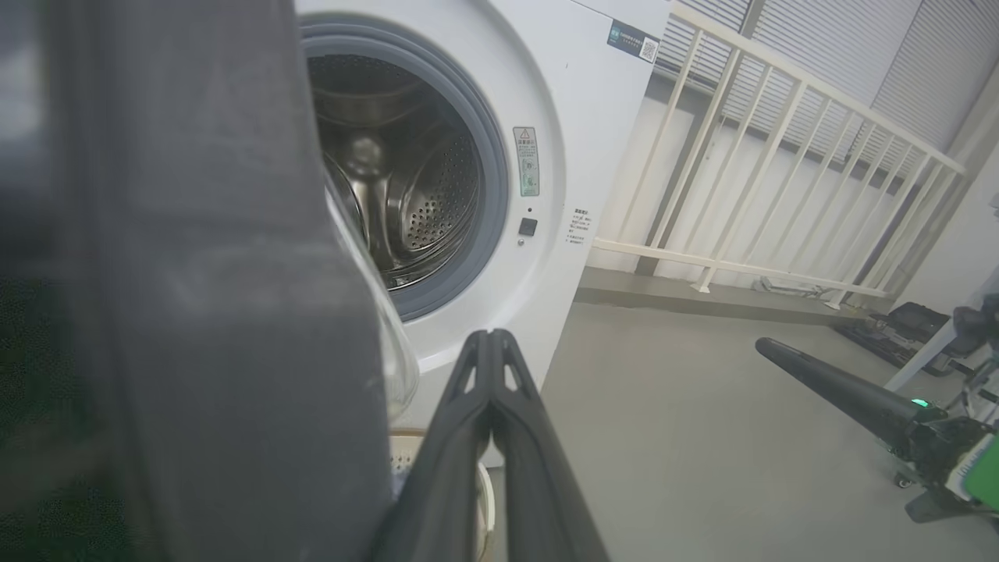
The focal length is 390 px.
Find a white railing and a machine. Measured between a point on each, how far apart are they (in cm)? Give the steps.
White railing: at (833, 227), depth ≈ 161.7 cm
Machine: at (477, 92), depth ≈ 40.5 cm
Gap in the image plane ≈ 145.5 cm
Depth gap = 161.7 - 40.5 = 121.2 cm
Straight-line distance = sqrt(gap in the image plane^2 + depth gap^2) = sqrt(145.5^2 + 121.2^2) = 189.4 cm
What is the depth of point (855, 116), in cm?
136.4
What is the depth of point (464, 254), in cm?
50.2
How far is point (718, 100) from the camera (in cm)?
122.7
